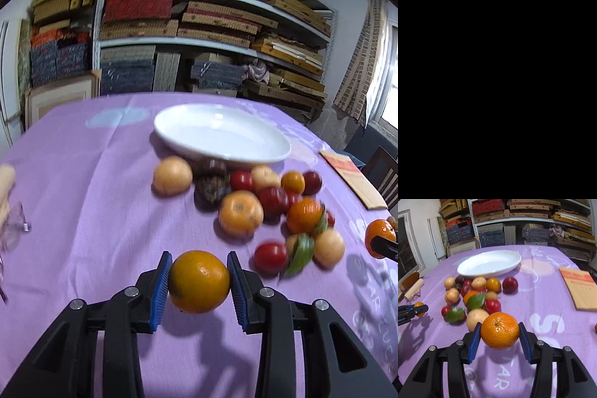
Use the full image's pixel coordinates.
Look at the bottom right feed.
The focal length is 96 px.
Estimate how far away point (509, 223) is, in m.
1.09
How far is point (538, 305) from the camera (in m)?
0.20
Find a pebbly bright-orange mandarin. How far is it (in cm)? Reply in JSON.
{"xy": [499, 332], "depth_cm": 9.5}
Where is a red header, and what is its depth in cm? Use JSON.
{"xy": [577, 275], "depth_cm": 25.6}
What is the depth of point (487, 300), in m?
0.19
